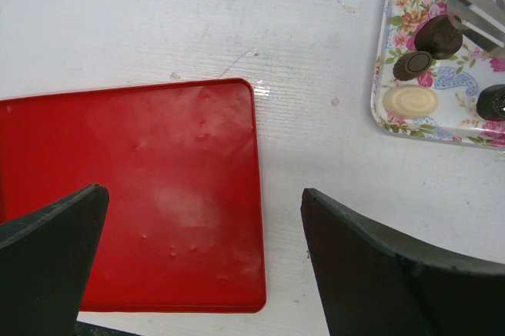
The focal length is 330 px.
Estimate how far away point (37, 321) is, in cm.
9.3
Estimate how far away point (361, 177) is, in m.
0.28
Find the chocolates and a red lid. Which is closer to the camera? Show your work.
Chocolates: pixel (503, 101), depth ≈ 24.1 cm
Red lid: pixel (128, 198), depth ≈ 30.4 cm
Depths: 24.1 < 30.4
Closer to the camera: chocolates
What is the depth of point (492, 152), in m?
0.26
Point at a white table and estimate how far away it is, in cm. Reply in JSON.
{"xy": [120, 29], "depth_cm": 29.5}
